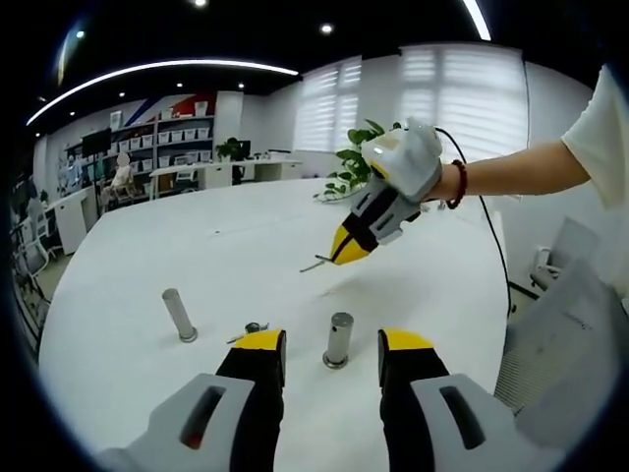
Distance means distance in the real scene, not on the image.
Please give distance of pixel <455, 120> from pixel <350, 91>.
Answer:
About 178.8 cm.
Pixel <339, 166>: how much farther than pixel <385, 266>?
Answer:
About 285.5 cm.
Which is more close to camera, pixel <366, 147> or pixel <455, 120>?
Answer:
Pixel <366, 147>.
What's the range from the camera to pixel <350, 91>?
Answer:
About 272.2 cm.
How far back from the lens is pixel <314, 185>?
Answer:
About 110.7 cm.
In this picture, how far from the camera is pixel <424, 271>?
Answer:
About 37.5 cm.
